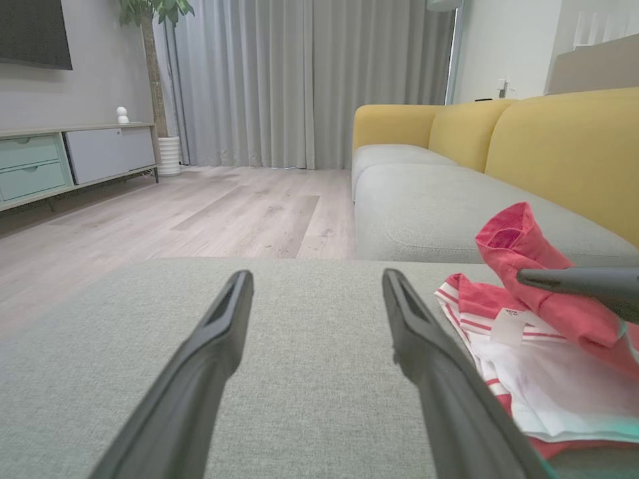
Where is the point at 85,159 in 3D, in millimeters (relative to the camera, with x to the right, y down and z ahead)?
(-1468, -501, 2003)

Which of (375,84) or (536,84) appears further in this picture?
(375,84)

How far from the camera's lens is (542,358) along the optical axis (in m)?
0.22

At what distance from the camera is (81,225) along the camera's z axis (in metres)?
1.77

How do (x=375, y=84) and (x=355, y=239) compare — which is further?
(x=375, y=84)

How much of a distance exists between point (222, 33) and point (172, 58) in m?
0.62

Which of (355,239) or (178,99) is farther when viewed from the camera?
(178,99)

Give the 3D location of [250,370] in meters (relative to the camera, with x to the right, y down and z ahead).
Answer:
(-0.054, 0.104, 0.251)

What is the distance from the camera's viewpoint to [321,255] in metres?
1.44

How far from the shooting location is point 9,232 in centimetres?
164.2

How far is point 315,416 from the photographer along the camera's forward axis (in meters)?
0.21

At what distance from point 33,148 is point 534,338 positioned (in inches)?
89.33

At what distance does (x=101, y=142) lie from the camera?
2.14 m

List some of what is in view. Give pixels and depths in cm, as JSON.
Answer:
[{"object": "small white label", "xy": [506, 328], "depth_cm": 24.5}, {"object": "yellow sofa", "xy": [589, 140], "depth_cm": 90.8}]

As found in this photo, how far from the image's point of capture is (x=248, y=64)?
11.292ft

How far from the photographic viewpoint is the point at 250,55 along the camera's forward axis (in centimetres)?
341.2

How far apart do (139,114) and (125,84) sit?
277 mm

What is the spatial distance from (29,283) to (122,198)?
4.218ft
